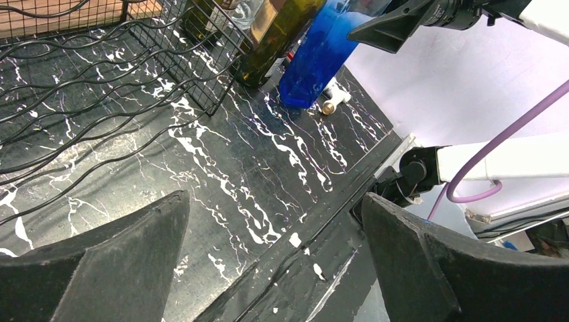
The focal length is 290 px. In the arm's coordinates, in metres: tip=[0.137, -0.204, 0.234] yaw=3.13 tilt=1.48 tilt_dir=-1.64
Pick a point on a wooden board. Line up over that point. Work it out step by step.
Wooden board: pixel (17, 28)
Spot straight below the gripper: (164, 279)
Error right in the picture ≈ -0.230 m
Error up in the picture ≈ 0.253 m
Picture right, in the arm's axes = (cos(yaw), sin(yaw)) = (cos(3.13), sin(3.13)) = (-1.000, 0.012)
Picture up, in the arm's axes = (-sin(yaw), cos(yaw)) = (-0.012, -1.000)
Move = error right × picture right + error up × picture up = -0.230 × (-1.000, 0.012) + 0.253 × (-0.012, -1.000) = (0.227, -0.256) m
Target = tip + move = (0.137, -0.204) + (0.227, -0.256) = (0.364, -0.460) m
Distance to move = √(0.227² + (-0.256)²) = 0.342 m
Lined up before moving (within 0.02 m)? 0.342 ≥ 0.02, so no
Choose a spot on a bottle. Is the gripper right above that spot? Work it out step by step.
Bottle: pixel (285, 16)
Spot straight below the gripper: (164, 279)
Error right in the picture ≈ 0.058 m
Error up in the picture ≈ 0.336 m
Picture right, in the arm's axes = (cos(yaw), sin(yaw)) = (cos(3.13), sin(3.13)) = (-1.000, 0.012)
Picture up, in the arm's axes = (-sin(yaw), cos(yaw)) = (-0.012, -1.000)
Move = error right × picture right + error up × picture up = 0.058 × (-1.000, 0.012) + 0.336 × (-0.012, -1.000) = (-0.062, -0.335) m
Target = tip + move = (0.137, -0.204) + (-0.062, -0.335) = (0.075, -0.539) m
Distance to move = √((-0.062)² + (-0.335)²) = 0.341 m
Lined up (within 0.02 m)? 0.341 ≥ 0.02, so no
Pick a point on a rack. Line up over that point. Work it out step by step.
Rack: pixel (93, 53)
Spot straight below the gripper: (164, 279)
Error right in the picture ≈ -0.154 m
Error up in the picture ≈ 0.268 m
Picture right, in the arm's axes = (cos(yaw), sin(yaw)) = (cos(3.13), sin(3.13)) = (-1.000, 0.012)
Picture up, in the arm's axes = (-sin(yaw), cos(yaw)) = (-0.012, -1.000)
Move = error right × picture right + error up × picture up = -0.154 × (-1.000, 0.012) + 0.268 × (-0.012, -1.000) = (0.151, -0.270) m
Target = tip + move = (0.137, -0.204) + (0.151, -0.270) = (0.288, -0.474) m
Distance to move = √(0.151² + (-0.270)²) = 0.309 m
Lined up before moving (within 0.02 m)? 0.309 ≥ 0.02, so no
